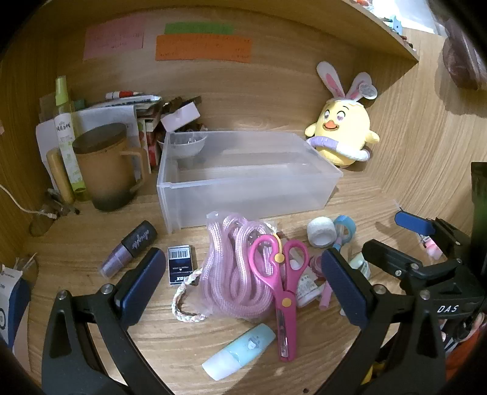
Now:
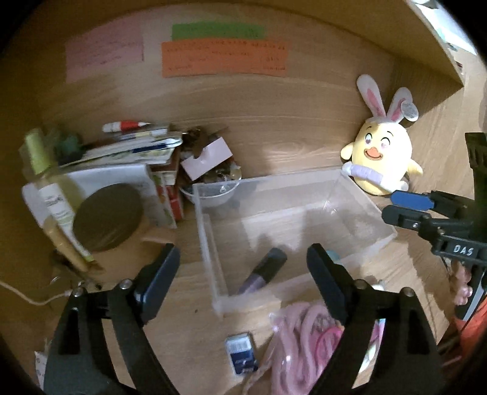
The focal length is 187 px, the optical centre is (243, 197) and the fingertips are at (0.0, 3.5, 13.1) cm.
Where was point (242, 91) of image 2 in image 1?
[214, 74]
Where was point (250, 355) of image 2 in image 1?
[188, 263]
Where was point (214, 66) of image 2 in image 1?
[193, 54]
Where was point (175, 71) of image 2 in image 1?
[165, 57]
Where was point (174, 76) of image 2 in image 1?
[164, 60]
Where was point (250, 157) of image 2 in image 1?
[220, 128]
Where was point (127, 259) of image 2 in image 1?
[108, 167]
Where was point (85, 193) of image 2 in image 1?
[85, 128]
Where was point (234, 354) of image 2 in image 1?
[172, 260]
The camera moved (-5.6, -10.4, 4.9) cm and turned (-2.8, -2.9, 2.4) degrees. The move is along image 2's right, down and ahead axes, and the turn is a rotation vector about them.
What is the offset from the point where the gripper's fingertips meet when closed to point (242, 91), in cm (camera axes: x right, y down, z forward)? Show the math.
In image 1: (214, 74)
Lens distortion: too large to triangulate
Depth: about 27.9 cm
Right of the camera: about -0.2 cm
Down from the camera: about -17.7 cm
Offset = (right, down, depth) - fingertips = (-0.2, -17.7, 27.9) - (0.0, 3.5, 13.1) = (-0.2, -21.2, 14.8) cm
If I closed now, would that point be between the fingertips? no
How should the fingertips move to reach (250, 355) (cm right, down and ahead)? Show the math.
In image 1: (188, 263)
Lens distortion: too large to triangulate
Depth: about 14.9 cm
Right of the camera: about 0.7 cm
Down from the camera: about 17.2 cm
Offset = (right, down, depth) - fingertips = (0.7, 17.2, 14.9) - (0.0, 3.5, 13.1) = (0.7, 13.7, 1.8) cm
If I closed now, would that point be between the fingertips? no
